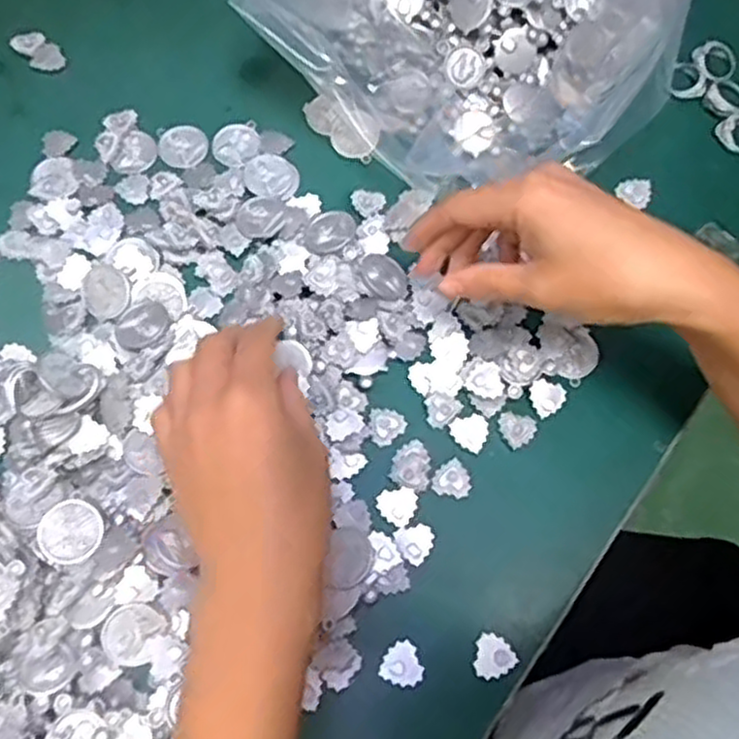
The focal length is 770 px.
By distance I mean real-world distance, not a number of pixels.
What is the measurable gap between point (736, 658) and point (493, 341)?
22.1 centimetres

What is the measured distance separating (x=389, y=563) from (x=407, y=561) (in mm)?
11

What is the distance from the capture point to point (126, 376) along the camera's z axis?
406 millimetres

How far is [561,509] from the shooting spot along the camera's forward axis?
40.1 centimetres

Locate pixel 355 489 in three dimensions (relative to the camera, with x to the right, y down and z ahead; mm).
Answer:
(-7, 62, 398)

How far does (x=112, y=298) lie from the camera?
42.6 cm

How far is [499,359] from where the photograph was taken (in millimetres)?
420

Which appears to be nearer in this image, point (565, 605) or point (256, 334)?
point (256, 334)

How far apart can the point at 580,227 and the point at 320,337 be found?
155 millimetres

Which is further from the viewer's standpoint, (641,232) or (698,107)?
(698,107)

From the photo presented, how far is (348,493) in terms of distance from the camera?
0.397 m

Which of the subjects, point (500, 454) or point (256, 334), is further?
point (500, 454)

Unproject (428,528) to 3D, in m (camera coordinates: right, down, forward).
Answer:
(0.030, 0.081, 0.392)

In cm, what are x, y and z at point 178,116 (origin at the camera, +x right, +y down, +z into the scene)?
(-11.7, -15.5, 47.4)

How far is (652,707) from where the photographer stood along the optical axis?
239 millimetres

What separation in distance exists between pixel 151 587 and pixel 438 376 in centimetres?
18.1

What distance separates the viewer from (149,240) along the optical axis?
43.4 centimetres

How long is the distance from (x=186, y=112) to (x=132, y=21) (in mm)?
82

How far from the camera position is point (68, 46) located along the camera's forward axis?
0.488 m

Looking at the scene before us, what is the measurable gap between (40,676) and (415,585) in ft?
0.592

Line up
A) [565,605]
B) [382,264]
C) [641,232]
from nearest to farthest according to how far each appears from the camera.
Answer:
1. [641,232]
2. [565,605]
3. [382,264]

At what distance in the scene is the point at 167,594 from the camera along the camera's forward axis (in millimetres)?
374

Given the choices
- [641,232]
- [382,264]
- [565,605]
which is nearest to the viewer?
[641,232]
